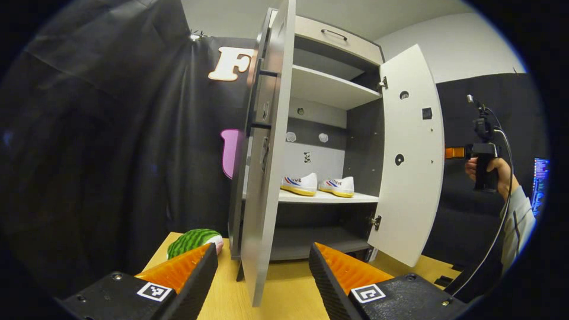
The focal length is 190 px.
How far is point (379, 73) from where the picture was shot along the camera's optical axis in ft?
2.07

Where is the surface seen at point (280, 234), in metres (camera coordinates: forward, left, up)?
(0.647, 0.011, -0.310)

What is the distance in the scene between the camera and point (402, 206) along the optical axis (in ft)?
1.60

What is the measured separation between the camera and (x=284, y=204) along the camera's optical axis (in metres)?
0.76

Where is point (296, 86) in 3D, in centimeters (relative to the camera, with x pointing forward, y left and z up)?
(67.3, -5.2, 31.6)

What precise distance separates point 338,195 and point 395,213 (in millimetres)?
204

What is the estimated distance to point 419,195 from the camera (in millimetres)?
434

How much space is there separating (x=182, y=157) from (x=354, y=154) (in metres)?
0.82

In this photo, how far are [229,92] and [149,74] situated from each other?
440mm

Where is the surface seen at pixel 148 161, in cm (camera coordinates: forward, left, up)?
(70.3, 61.7, -0.7)

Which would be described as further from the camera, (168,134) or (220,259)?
(168,134)

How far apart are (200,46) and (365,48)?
3.064 feet

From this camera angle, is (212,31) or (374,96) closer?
(374,96)

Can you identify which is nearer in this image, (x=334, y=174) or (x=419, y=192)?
(x=419, y=192)

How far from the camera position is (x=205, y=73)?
88.8 cm

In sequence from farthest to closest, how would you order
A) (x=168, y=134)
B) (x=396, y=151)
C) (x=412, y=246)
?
(x=168, y=134) → (x=396, y=151) → (x=412, y=246)

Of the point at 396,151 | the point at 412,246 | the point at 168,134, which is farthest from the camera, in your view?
the point at 168,134

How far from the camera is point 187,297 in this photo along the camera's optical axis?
0.06 metres

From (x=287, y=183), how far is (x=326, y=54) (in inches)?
23.03

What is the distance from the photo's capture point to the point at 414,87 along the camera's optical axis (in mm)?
463

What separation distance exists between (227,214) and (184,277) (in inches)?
36.17

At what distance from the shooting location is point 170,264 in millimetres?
88

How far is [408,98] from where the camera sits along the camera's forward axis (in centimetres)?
49.6
